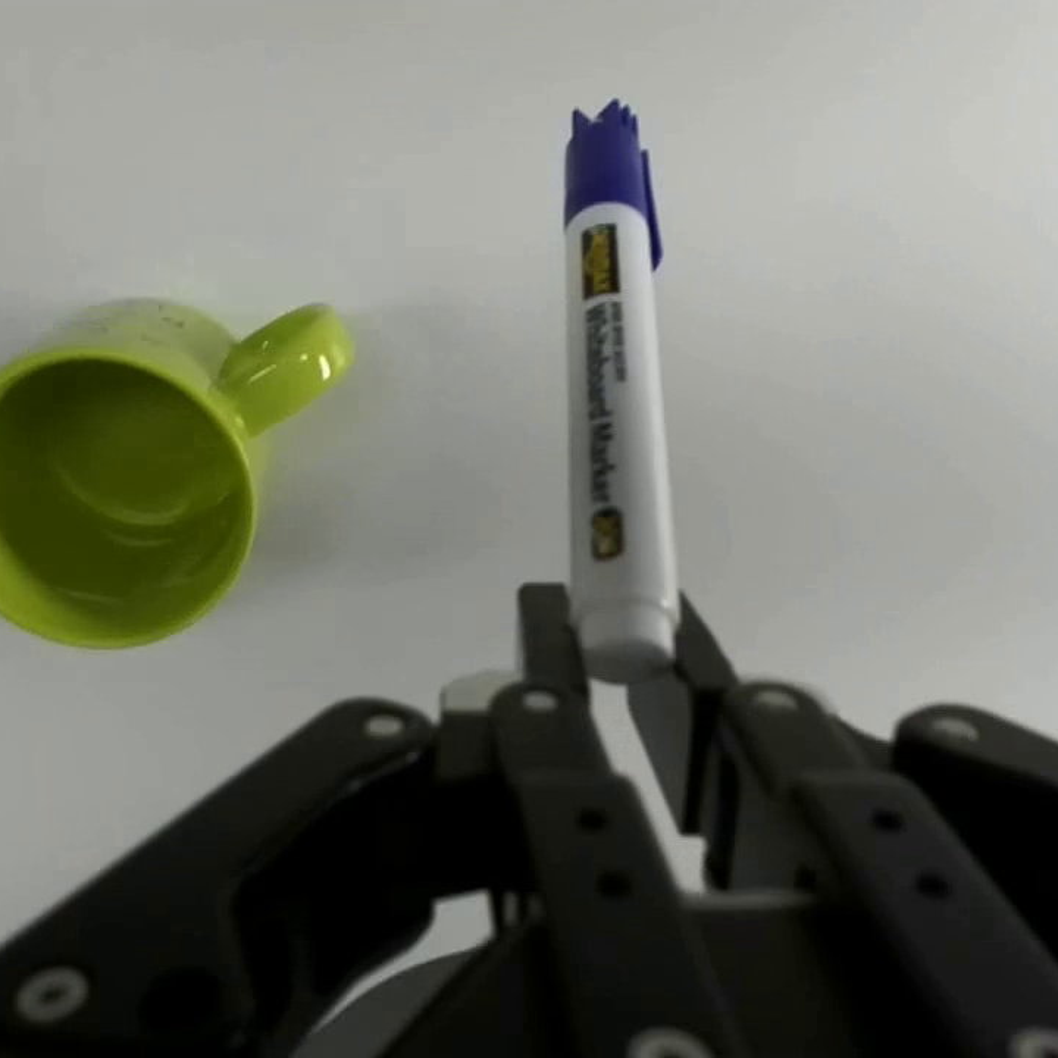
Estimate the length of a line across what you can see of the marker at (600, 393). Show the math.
Real span ~ 1.5 cm
Edges: (567, 395), (662, 391)
Span in pixels = sqrt((662 - 567)**2 + (395 - 391)**2) = 95 px
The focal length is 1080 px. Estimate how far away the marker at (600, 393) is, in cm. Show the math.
Depth = focal length * real span / span in pixels = 1080 * 1.5 / 95 = 17.1 cm
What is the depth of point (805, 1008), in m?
0.08
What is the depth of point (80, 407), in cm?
36.7
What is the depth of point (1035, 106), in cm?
36.0
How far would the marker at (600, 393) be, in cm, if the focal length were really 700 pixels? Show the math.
Depth = focal length * real span / span in pixels = 700 * 1.5 / 95 = 11.1 cm
